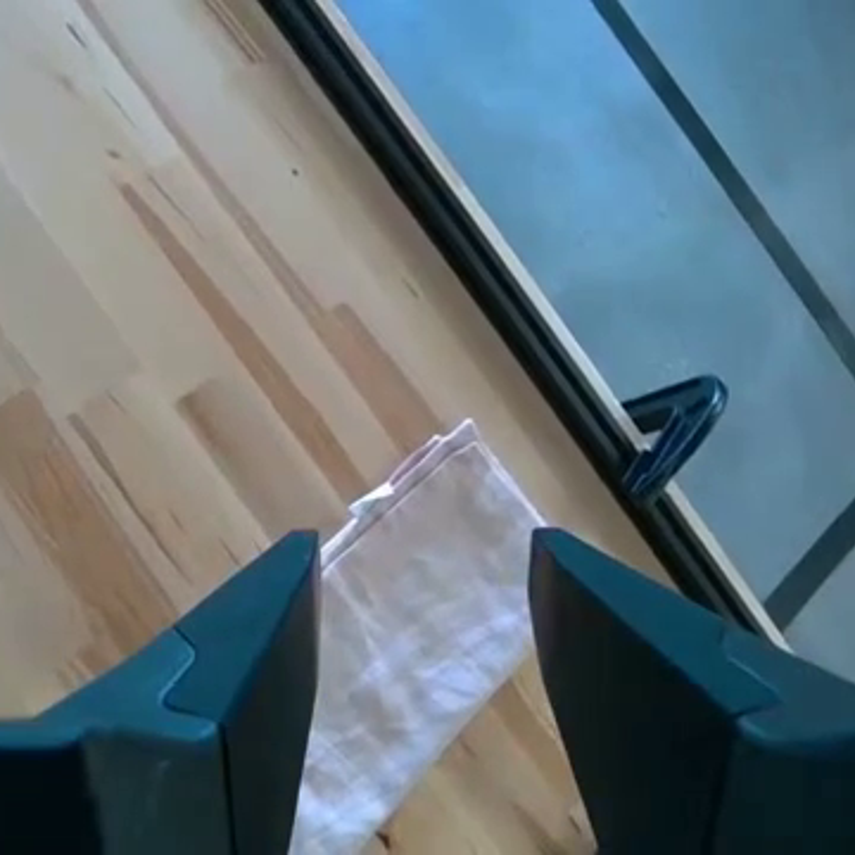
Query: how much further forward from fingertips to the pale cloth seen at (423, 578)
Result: about 26.5 cm
